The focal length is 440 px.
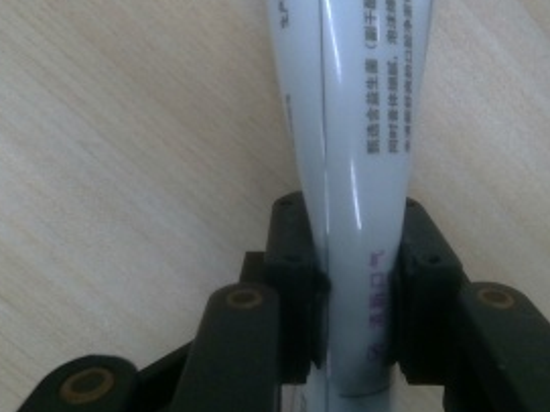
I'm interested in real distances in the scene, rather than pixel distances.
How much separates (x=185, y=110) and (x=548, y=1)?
90mm

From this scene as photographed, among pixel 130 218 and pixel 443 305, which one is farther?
pixel 130 218

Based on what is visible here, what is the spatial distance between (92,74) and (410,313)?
92mm

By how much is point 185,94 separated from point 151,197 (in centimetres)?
2.9

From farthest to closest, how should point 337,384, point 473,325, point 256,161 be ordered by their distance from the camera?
point 256,161 → point 337,384 → point 473,325

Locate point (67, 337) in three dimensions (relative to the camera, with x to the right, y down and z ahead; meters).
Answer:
(-0.060, 0.038, 0.132)

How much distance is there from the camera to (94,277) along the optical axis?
0.126 metres

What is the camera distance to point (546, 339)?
0.059 meters

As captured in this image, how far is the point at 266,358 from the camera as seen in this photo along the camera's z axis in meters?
0.058

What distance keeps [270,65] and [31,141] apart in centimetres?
6.4

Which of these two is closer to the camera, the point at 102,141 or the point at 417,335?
the point at 417,335

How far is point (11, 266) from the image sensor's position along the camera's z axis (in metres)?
0.127

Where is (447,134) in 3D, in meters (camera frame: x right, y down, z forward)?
(0.043, -0.018, 0.107)

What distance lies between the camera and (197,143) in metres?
0.113

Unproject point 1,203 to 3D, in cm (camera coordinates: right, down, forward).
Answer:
(-7.3, -0.1, 12.2)

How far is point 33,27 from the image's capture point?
4.25 inches

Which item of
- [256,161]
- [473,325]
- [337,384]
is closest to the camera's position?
[473,325]

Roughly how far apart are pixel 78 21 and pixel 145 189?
0.142ft

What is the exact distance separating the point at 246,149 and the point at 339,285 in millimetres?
48

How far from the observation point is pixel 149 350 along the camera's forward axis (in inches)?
5.17

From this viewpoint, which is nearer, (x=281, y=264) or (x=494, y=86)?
(x=281, y=264)

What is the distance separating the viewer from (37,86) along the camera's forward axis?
0.112 meters

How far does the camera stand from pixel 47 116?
11.4cm
